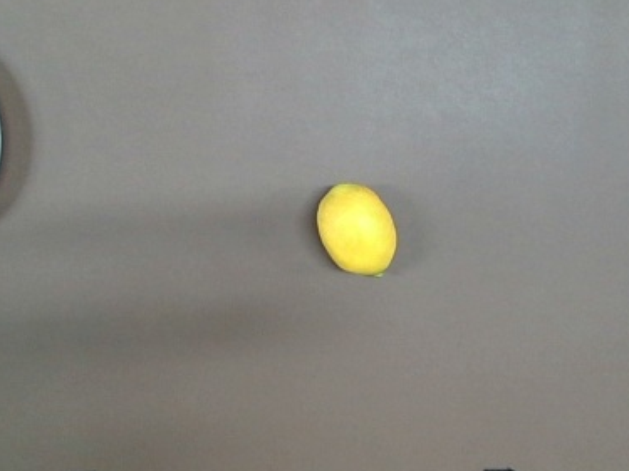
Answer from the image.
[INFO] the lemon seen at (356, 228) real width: 6.7 cm
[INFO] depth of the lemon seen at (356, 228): 55.7 cm
